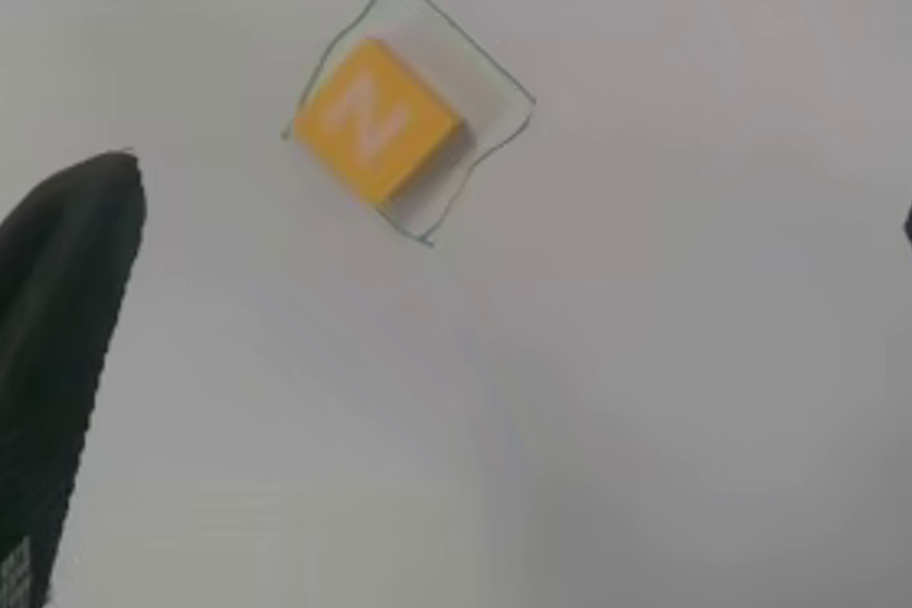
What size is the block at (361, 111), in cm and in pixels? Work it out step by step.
True size ≈ 3.2 cm
Endpoints: (328, 78), (420, 170)
Apparent size = √((420 - 328)² + (170 - 78)²) = 130 px
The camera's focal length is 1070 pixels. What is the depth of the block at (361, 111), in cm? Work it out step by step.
Distance from the camera = focal length · true size / apparent size = 1070 · 3.2 / 130 = 26.3 cm
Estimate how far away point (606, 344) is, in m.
0.271
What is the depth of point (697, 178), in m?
0.261
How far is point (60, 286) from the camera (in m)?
0.103
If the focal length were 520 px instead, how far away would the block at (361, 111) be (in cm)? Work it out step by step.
Distance from the camera = focal length · true size / apparent size = 520 · 3.2 / 130 = 12.8 cm
